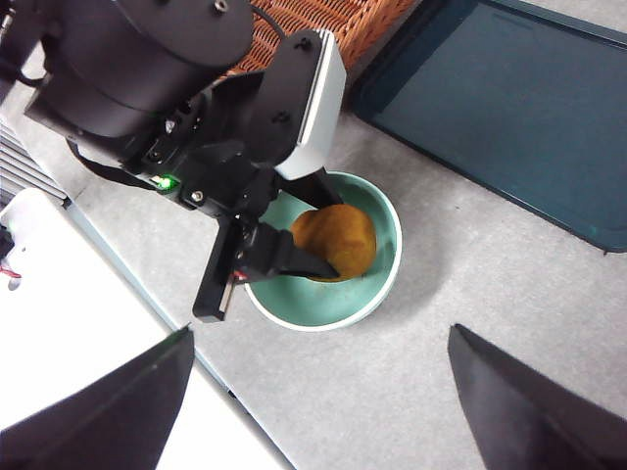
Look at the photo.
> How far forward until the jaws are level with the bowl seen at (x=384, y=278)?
16.8 centimetres.
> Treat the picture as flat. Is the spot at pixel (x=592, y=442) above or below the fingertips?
Below.
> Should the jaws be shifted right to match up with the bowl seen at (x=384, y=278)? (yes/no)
Yes.
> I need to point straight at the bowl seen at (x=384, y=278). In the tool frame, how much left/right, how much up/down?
4.3 centimetres to the right, 6.7 centimetres down.
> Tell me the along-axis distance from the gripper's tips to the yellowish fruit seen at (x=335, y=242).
16.4 centimetres.
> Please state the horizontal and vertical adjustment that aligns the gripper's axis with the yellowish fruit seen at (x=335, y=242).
0.9 centimetres to the right, 3.8 centimetres down.
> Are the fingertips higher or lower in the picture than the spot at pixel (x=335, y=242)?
Lower.
